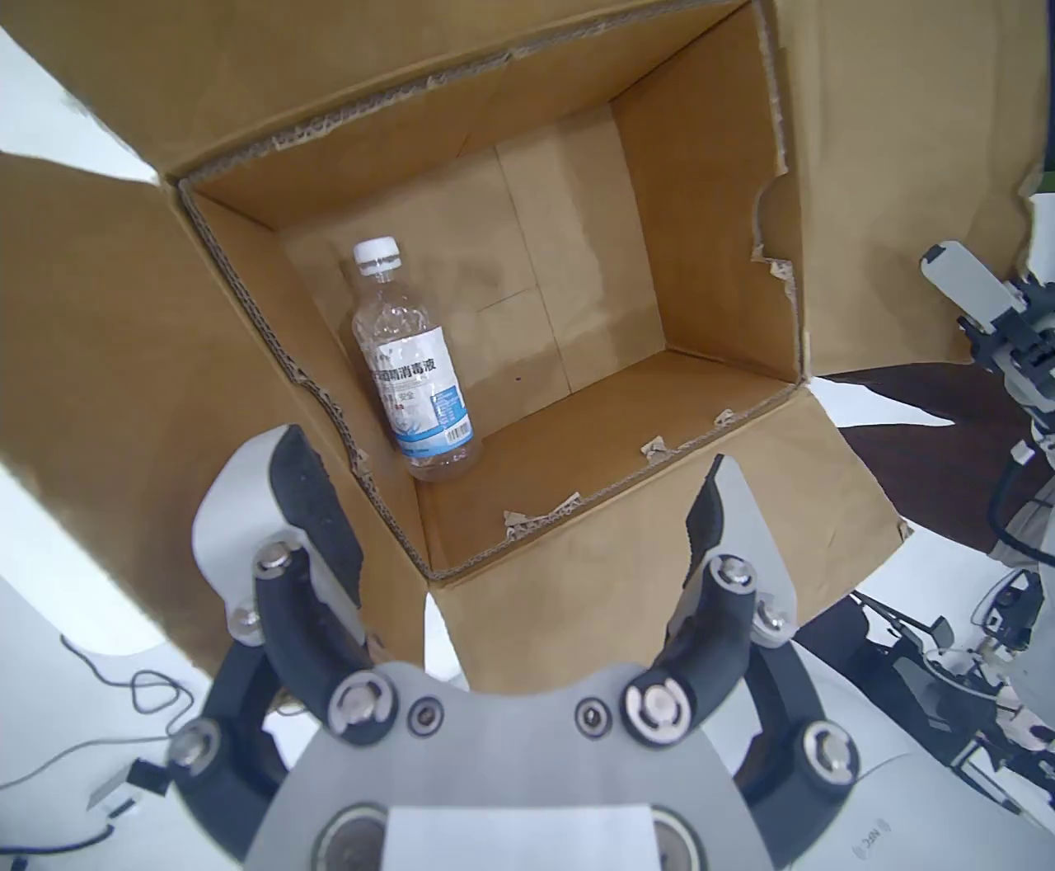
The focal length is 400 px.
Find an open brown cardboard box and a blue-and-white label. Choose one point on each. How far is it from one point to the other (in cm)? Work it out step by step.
Open brown cardboard box: at (708, 271), depth ≈ 31.1 cm
Blue-and-white label: at (414, 404), depth ≈ 29.0 cm
Offset in the image plane ≈ 25.4 cm
Depth offset = 31.1 - 29.0 = 2.1 cm
Straight-line distance = √(offset in the image plane² + depth offset²) = √(25.4² + 2.1²) = 25.5 cm
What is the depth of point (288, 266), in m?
0.264
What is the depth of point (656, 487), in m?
0.255
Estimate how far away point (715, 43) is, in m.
0.211
